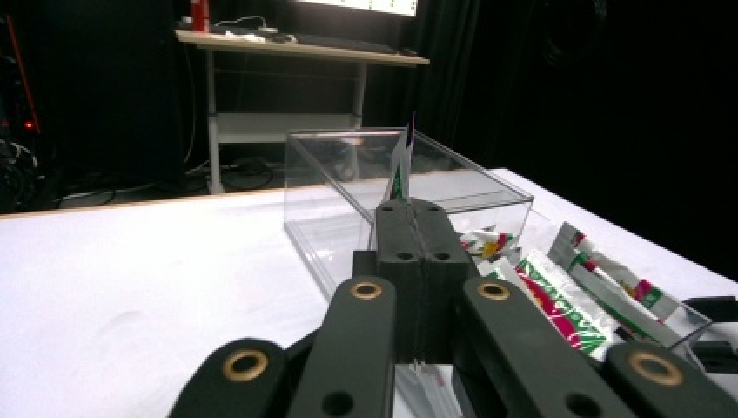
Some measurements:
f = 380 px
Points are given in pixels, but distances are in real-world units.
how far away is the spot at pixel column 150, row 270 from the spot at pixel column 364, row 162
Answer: About 0.236 m.
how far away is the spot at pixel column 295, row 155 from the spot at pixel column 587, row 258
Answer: About 0.259 m.
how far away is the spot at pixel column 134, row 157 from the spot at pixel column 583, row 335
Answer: About 1.702 m.
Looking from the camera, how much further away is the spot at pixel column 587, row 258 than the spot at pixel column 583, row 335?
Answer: About 0.053 m.
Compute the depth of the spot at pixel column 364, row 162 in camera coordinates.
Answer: About 0.425 m.
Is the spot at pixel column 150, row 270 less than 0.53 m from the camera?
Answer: Yes.
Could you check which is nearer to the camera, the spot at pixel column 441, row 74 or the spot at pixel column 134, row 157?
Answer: The spot at pixel column 134, row 157.
